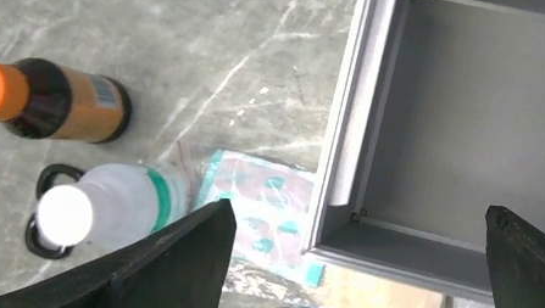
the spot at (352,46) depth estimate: 21.2 cm.
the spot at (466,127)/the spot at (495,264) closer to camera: The spot at (495,264).
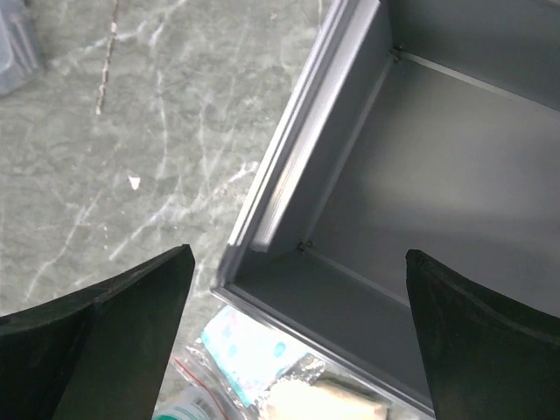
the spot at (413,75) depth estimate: 24.0 cm.
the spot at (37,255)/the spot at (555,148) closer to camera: The spot at (555,148).
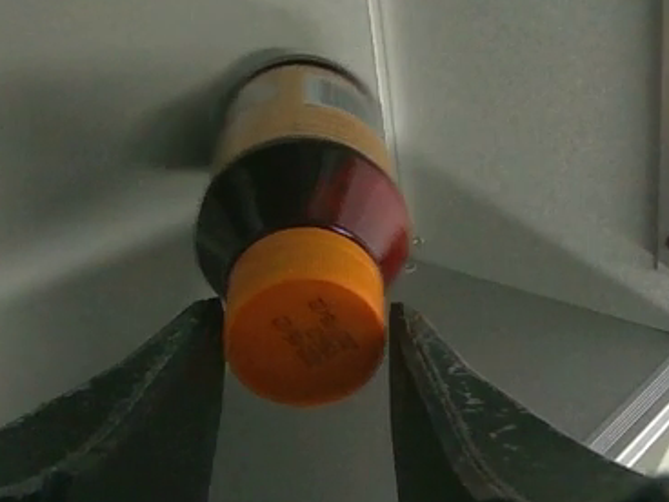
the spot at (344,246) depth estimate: 13.6 cm.
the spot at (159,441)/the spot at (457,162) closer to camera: The spot at (159,441).
